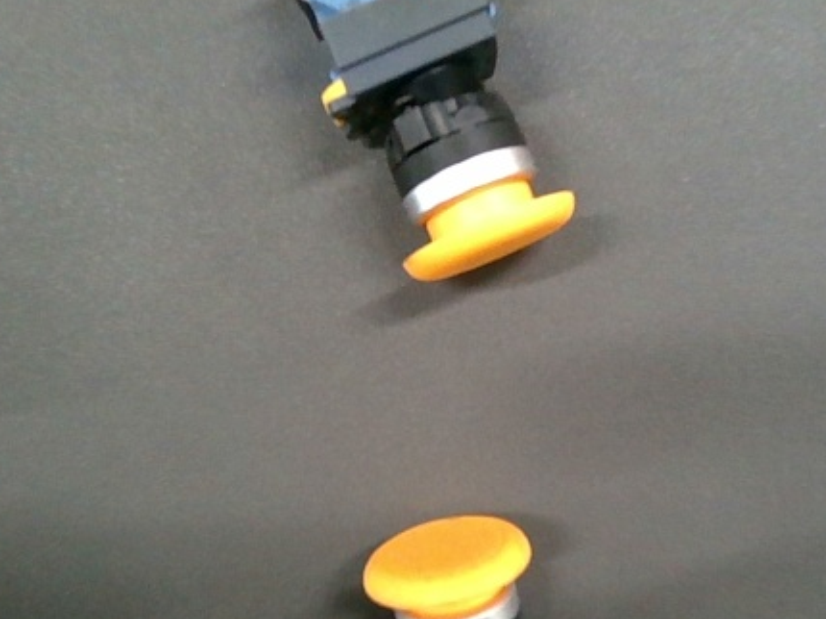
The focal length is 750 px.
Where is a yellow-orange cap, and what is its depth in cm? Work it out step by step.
Pixel: (448, 568)
Endpoints: (363, 583), (530, 555)
Size in the image = √((530 - 363)² + (583 - 555)²) = 169 px
Physical size ≈ 3.9 cm
Depth = focal length × physical size / size in the image = 750 × 3.9 / 169 = 17.3 cm
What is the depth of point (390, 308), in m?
0.18
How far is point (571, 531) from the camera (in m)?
0.19
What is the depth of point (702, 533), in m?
0.19
